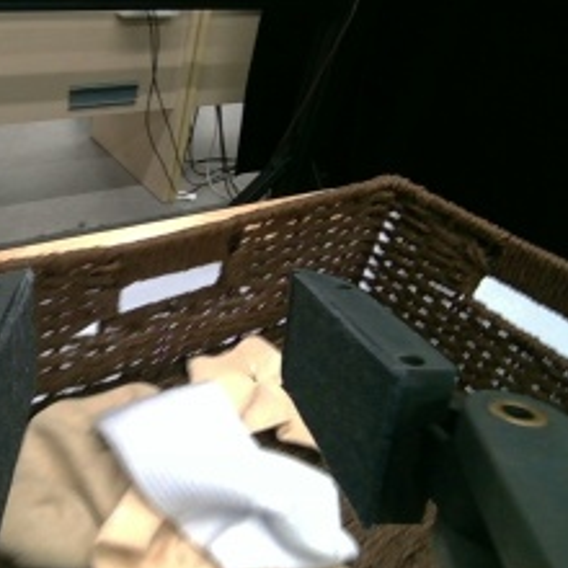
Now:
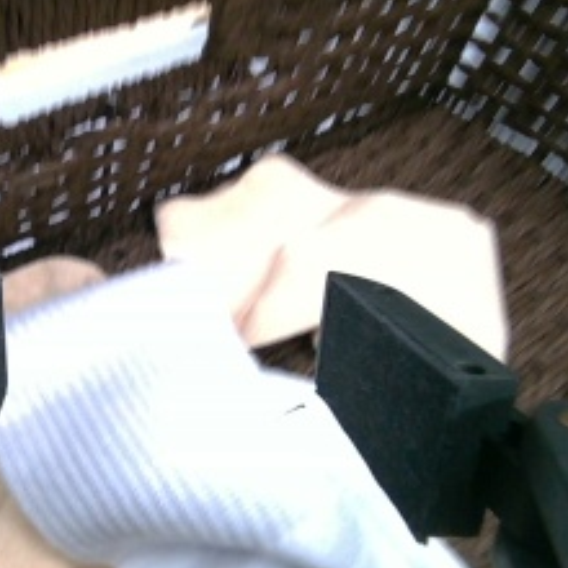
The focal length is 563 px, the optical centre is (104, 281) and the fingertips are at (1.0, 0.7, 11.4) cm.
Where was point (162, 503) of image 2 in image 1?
[203, 484]
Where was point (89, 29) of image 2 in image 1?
[166, 272]
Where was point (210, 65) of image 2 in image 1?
[219, 288]
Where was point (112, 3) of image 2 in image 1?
[178, 262]
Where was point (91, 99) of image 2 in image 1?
[163, 302]
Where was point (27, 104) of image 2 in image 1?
[134, 304]
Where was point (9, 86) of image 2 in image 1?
[128, 296]
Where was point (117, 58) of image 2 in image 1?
[177, 284]
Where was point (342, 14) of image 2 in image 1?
[286, 265]
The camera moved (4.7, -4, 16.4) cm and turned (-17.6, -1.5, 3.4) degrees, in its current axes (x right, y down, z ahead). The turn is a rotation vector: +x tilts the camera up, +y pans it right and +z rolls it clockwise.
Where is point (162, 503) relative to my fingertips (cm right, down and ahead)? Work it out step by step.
In image 1: (203, 484)
Lens distortion: small
With the camera's turn undone = (203, 484) rotated by (17.6, 1.5, -3.4) degrees = (219, 297)
Parallax in y = 297 - 503 = -206 px
Pixels from centre = 297 - 281 = 16 px
Depth = (focal length · move down - pixels from centre · move ahead) / parallax = (563 · (-4) - 16 · 16.4) / (-206) = (-2252 - 262.4) / (-206) = -2514.4 / (-206) = 12.2 cm
Right of the camera = (x - centre x) · depth / focal length = (162 - 104) · 12.2 / 563 = 1.3 cm
Down from the camera = (y - centre y) · depth / focal length = (503 - 281) · 12.2 / 563 = 4.8 cm
From the fingertips = (right, down, depth) - fingertips = (1.3, 4.8, 12.2) - (1.0, 0.7, 11.4) = (0.3, 4.1, 0.8) cm
Between the fingers? no
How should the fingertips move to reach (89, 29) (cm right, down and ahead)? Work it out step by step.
In image 1: (166, 272)
Lens distortion: small
With the camera's turn undone = (166, 272) rotated by (17.6, 1.5, -3.4) degrees = (179, 88)
Parallax in x = 179 - 89 = 90 px
Pixels from centre = 179 - 104 = 75 px
Depth = (focal length · move right - pixels from centre · move ahead) / parallax = (563 · 4.7 - 75 · 16.4) / 90 = (2646.1 - 1230) / 90 = 1416.1 / 90 = 15.7 cm
Right of the camera = (x - centre x) · depth / focal length = (89 - 104) · 15.7 / 563 = -0.4 cm
Down from the camera = (y - centre y) · depth / focal length = (29 - 281) · 15.7 / 563 = -7.0 cm
From the fingertips = (right, down, depth) - fingertips = (-0.4, -7.0, 15.7) - (1.0, 0.7, 11.4) = (-1.4, -7.7, 4.3) cm
Between the fingers? no
